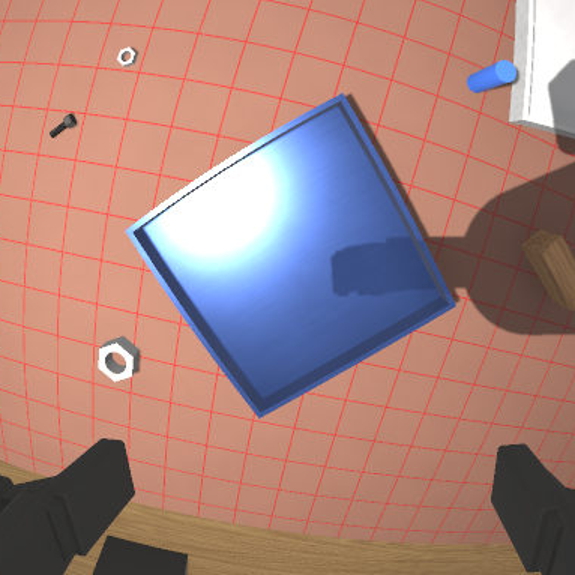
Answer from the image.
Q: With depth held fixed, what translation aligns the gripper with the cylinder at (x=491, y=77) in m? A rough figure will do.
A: Move 0.13 metres right and 0.21 metres up to align with the cylinder at (x=491, y=77).
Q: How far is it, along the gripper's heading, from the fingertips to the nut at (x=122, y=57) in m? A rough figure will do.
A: Approx. 0.26 metres.
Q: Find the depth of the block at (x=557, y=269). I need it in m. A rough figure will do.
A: 0.40 metres or so.
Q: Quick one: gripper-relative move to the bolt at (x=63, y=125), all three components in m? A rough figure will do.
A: 0.26 metres left, 0.19 metres up and 0.25 metres forward from the fingertips.
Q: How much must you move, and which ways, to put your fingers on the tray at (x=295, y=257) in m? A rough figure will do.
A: Go 0.04 metres left, 0.05 metres up and 0.31 metres forward.
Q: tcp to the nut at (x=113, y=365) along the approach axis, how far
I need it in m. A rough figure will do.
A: That'd be 0.30 metres.
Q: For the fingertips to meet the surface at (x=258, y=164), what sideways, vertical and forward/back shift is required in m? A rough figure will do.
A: Go 0.07 metres left, 0.13 metres up and 0.29 metres forward.
